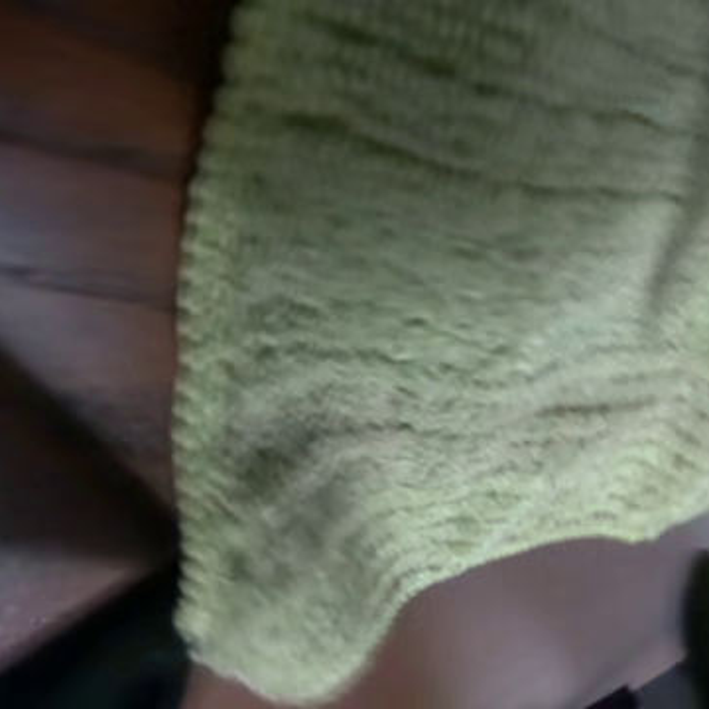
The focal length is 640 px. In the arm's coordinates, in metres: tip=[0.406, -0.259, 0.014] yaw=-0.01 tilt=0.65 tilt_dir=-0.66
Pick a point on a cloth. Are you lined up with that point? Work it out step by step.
Cloth: at (609, 235)
Spot straight below the gripper: (373, 501)
Error right in the image ≈ 0.040 m
Error up in the image ≈ 0.037 m
Image right, in the arm's axes = (cos(yaw), sin(yaw)) = (cos(-0.01), sin(-0.01)) = (1.000, -0.010)
Image up, in the arm's axes = (-sin(yaw), cos(yaw)) = (0.010, 1.000)
Move = error right × image right + error up × image up = 0.040 × (1.000, -0.010) + 0.037 × (0.010, 1.000) = (0.040, 0.037) m
New position = tip + move = (0.406, -0.259) + (0.040, 0.037) = (0.446, -0.222) m
Length of the move = √(0.040² + 0.037²) = 0.054 m
Lined up (within 0.02 m)? 0.054 ≥ 0.02, so no
